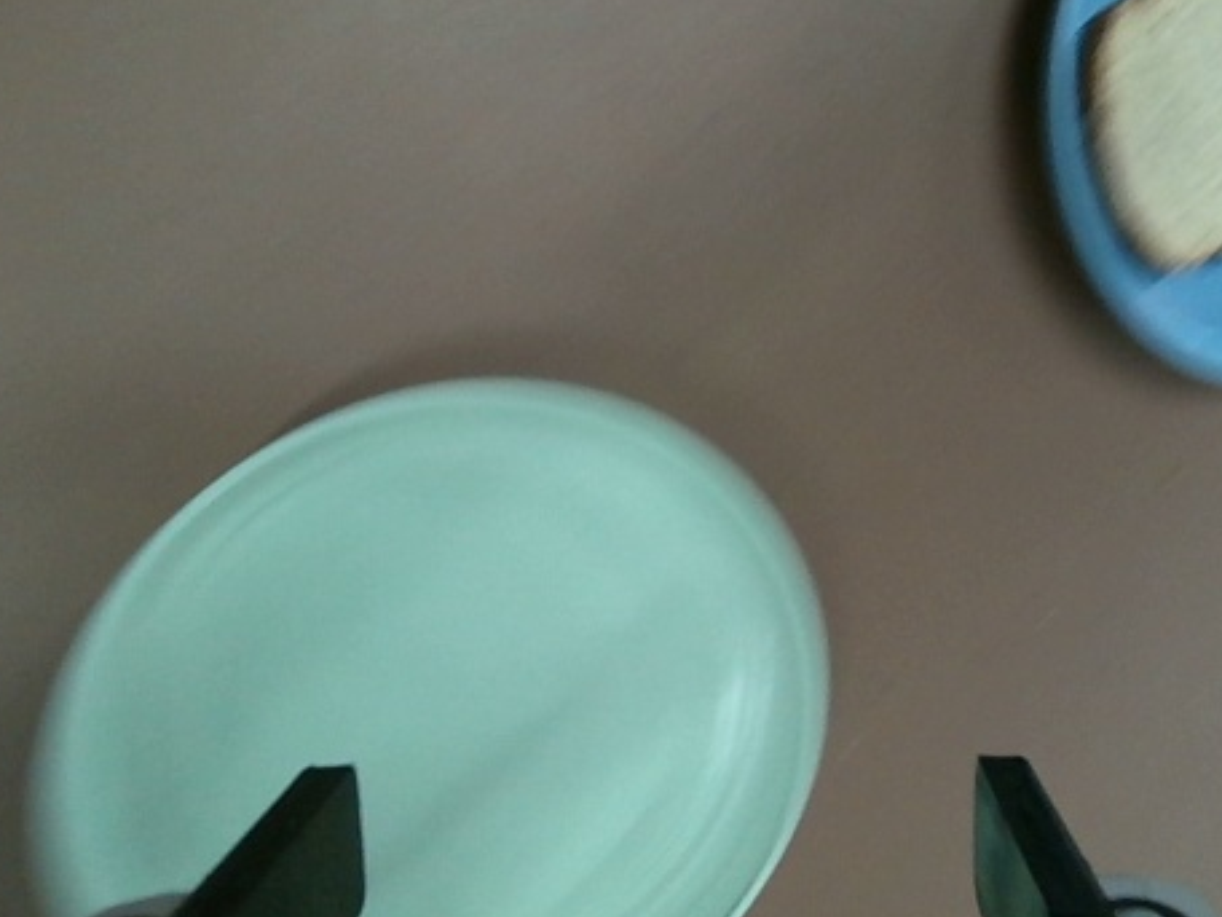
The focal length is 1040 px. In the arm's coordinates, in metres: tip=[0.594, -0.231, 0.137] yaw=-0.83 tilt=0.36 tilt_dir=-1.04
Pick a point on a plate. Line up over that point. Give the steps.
Plate: pixel (507, 596)
Where the gripper would land: (532, 537)
Error right in the picture ≈ -0.008 m
Error up in the picture ≈ -0.017 m
Picture right, in the arm's axes = (cos(yaw), sin(yaw)) = (cos(-0.83), sin(-0.83)) = (0.675, -0.738)
Picture up, in the arm's axes = (-sin(yaw), cos(yaw)) = (0.738, 0.675)
Move = error right * picture right + error up * picture up = -0.008 * (0.675, -0.738) + (-0.017) * (0.738, 0.675) = (-0.018, -0.006) m
Target = tip + move = (0.594, -0.231) + (-0.018, -0.006) = (0.576, -0.237) m
Distance to move = sqrt((-0.018)^2 + (-0.006)^2) = 0.019 m
Lined up before the move (within 0.02 m)? 0.019 < 0.02, so yes
